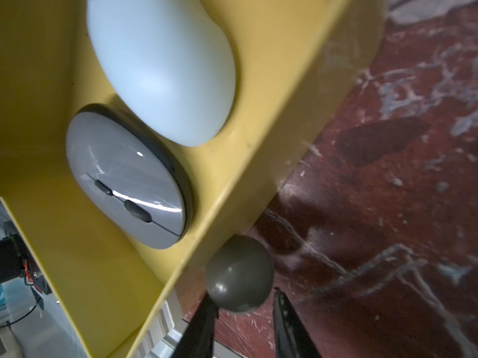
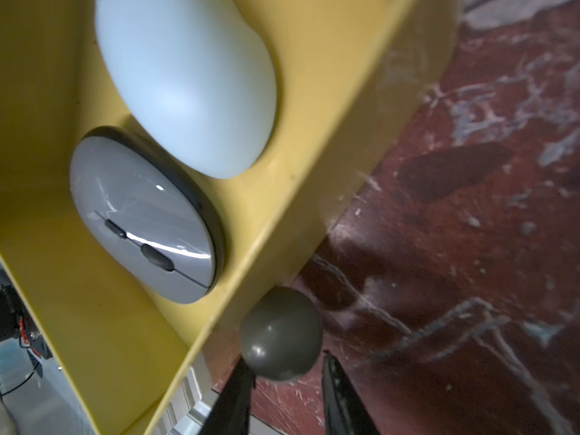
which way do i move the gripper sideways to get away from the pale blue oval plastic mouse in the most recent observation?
right

